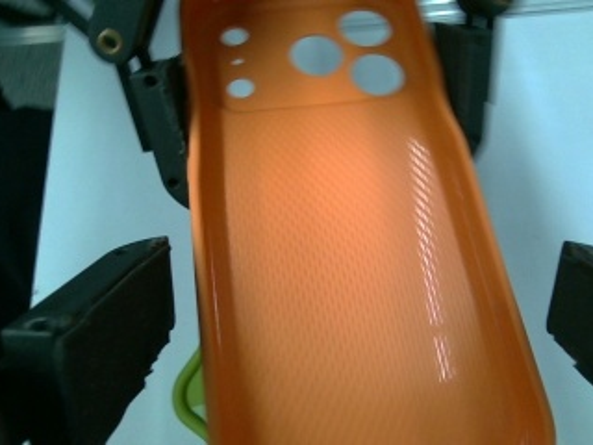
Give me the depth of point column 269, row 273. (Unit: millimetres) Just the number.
110
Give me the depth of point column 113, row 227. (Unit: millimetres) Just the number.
214
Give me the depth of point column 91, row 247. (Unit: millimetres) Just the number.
211
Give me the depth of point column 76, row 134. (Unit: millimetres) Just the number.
235
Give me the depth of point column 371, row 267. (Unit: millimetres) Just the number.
109
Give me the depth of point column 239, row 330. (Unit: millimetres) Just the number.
104
